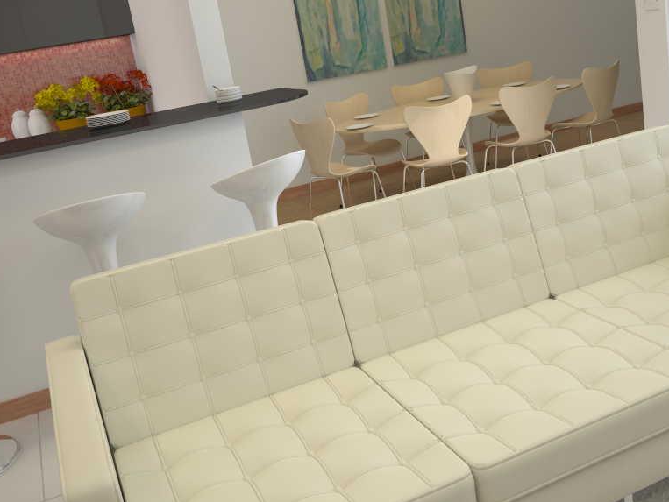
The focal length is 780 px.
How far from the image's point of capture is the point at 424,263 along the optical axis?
8.75 ft

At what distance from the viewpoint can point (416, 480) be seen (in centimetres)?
191

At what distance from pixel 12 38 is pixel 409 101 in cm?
325

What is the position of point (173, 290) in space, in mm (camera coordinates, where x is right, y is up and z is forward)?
(-490, -119, 2399)

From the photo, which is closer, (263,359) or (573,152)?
(263,359)

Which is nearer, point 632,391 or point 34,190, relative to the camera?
point 632,391

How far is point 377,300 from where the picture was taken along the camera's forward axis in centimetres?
259

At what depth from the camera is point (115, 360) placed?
7.65 ft

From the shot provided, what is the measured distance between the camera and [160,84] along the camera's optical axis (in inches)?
223

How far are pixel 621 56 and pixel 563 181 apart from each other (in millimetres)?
6318

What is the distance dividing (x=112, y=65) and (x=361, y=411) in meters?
5.04

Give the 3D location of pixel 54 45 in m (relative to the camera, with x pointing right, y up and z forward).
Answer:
(-2.19, 1.61, 6.10)

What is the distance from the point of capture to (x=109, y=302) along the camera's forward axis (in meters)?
2.34

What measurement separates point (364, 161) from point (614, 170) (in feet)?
15.3

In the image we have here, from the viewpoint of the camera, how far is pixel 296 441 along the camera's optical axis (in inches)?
86.4

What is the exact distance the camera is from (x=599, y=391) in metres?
2.16

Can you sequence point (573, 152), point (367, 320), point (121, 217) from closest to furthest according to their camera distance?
point (367, 320) → point (573, 152) → point (121, 217)

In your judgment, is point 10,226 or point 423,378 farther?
point 10,226

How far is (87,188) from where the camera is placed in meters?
3.62

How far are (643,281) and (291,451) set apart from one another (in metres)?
1.48

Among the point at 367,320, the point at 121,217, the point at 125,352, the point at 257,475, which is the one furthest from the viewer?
the point at 121,217

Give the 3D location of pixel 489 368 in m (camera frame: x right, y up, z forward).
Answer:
(0.48, -0.36, 2.40)

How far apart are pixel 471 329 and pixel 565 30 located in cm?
633
